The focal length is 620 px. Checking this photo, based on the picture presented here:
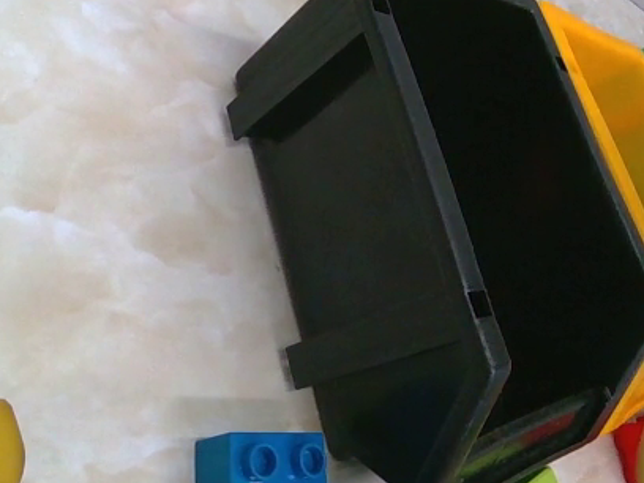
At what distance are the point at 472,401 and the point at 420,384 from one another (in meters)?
0.02

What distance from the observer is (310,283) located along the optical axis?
20.8cm

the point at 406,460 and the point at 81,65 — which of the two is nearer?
the point at 406,460

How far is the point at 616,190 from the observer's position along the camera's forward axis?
0.24 meters

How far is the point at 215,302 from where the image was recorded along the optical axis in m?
0.20

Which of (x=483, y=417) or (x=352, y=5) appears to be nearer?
(x=483, y=417)

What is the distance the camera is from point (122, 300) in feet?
0.59

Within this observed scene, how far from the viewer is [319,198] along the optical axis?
0.663ft

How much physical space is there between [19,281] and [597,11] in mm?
594

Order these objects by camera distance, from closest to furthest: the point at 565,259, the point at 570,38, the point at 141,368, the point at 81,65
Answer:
the point at 141,368 < the point at 81,65 < the point at 565,259 < the point at 570,38

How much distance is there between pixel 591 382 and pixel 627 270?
0.149 feet

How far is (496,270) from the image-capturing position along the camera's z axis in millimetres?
270

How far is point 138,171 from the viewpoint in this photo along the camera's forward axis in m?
0.20

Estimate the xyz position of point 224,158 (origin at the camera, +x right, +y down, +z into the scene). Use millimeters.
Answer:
(-35, -30, 223)

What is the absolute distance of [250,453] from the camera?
16.3 cm

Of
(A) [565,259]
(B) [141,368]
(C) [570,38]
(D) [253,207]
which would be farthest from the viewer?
(C) [570,38]

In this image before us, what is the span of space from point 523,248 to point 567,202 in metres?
0.03

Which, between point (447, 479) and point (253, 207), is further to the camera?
point (253, 207)

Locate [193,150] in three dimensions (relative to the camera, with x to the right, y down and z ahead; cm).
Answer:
(-4.5, -3.2, 21.5)

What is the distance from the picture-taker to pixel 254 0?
26.6 cm

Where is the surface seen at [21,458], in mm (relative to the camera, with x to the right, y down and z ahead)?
(-47, 34, 98)

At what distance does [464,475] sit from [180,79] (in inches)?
6.34

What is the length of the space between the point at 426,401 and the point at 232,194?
100 mm
